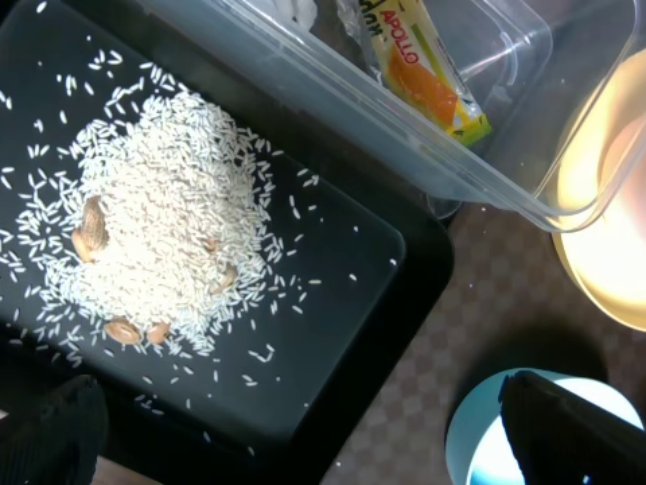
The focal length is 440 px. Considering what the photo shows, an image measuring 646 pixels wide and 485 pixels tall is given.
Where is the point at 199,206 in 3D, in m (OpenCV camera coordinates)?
(-0.068, -0.020, 0.238)

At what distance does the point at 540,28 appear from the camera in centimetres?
26.9

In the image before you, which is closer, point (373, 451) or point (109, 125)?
point (109, 125)

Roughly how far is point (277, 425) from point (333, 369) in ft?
0.15

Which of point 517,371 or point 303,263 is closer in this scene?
point 303,263

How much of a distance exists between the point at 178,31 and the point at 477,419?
0.27 meters

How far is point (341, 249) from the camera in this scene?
26.1cm

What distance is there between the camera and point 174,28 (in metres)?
0.21

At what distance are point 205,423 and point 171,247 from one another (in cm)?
10.6

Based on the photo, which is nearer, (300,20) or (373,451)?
(300,20)

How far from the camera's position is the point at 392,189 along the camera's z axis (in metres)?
0.25

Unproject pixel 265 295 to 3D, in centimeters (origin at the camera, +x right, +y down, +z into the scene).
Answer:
(-3.3, 3.1, 25.2)

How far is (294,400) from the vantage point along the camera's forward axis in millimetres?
263

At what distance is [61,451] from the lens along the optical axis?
0.08 metres

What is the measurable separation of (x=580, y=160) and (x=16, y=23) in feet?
1.09

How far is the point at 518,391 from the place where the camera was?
8.6 centimetres

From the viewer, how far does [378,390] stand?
0.24 meters

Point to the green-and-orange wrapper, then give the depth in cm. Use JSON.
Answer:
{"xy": [425, 68], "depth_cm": 24.3}
